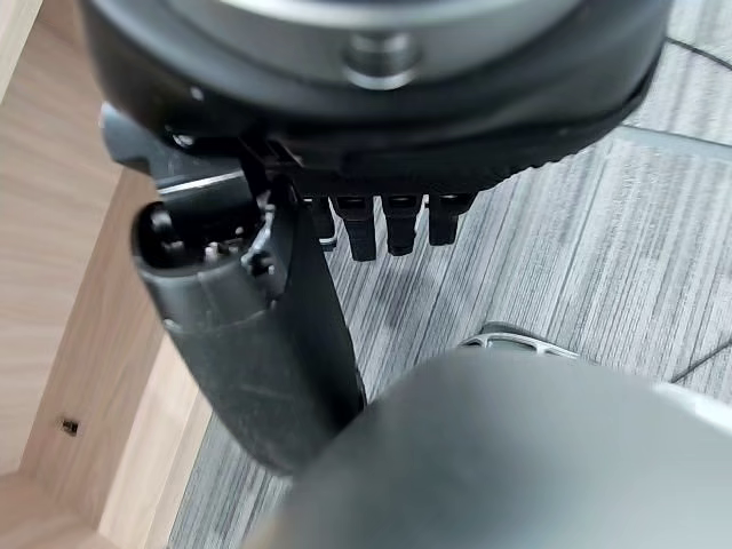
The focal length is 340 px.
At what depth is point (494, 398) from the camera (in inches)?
3.95

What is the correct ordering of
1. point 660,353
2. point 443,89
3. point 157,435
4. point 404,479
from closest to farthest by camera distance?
1. point 443,89
2. point 404,479
3. point 660,353
4. point 157,435

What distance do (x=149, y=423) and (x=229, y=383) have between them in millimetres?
690

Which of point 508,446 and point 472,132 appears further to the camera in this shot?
point 508,446

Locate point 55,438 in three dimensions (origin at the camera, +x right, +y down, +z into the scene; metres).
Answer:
(-0.577, 0.286, 0.649)

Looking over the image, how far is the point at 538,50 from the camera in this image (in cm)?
4.2

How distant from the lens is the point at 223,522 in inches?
24.72

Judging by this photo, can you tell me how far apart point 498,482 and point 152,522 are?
73.6 centimetres

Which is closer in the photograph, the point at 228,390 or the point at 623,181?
the point at 228,390

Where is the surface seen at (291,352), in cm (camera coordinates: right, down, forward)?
(-1.3, 1.2, 6.2)

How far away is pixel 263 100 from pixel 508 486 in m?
0.10

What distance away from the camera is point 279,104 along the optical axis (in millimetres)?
46

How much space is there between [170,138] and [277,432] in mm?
55

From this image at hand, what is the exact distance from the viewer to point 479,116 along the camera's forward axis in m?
0.05

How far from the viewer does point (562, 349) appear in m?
0.51

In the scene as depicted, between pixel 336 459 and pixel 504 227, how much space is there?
547 mm

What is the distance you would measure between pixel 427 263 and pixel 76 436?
2.333ft

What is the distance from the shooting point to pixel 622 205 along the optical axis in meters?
0.51

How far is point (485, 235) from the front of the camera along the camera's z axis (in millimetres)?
562

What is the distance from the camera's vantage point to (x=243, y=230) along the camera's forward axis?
58 mm

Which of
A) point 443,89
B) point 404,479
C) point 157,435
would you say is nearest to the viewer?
point 443,89

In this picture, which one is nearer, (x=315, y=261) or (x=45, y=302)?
(x=315, y=261)

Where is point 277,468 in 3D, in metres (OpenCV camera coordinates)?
(-0.019, 0.040, 0.076)
